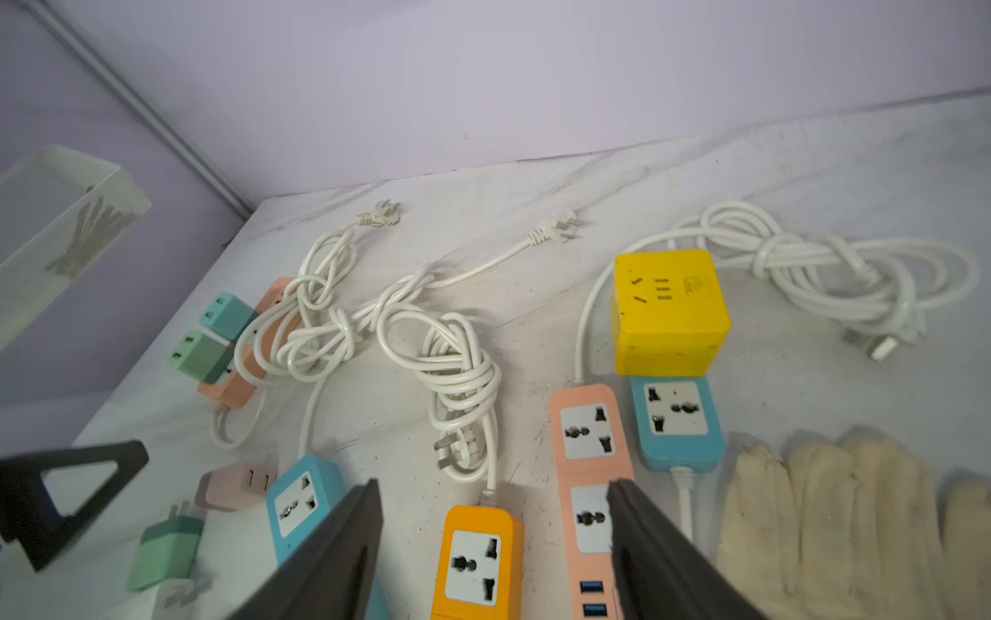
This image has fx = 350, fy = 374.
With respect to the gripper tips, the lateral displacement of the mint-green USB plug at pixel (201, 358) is 319 mm to the left.
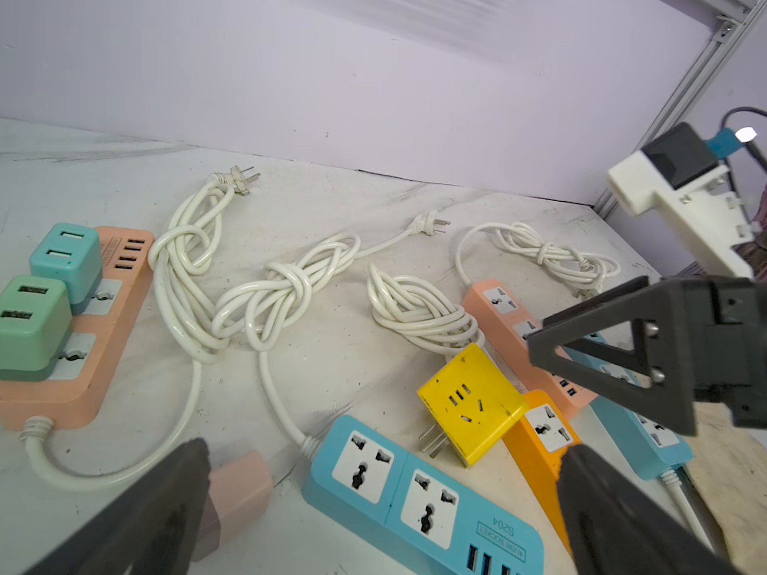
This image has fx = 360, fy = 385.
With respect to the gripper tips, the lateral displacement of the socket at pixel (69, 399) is 194 mm to the left.
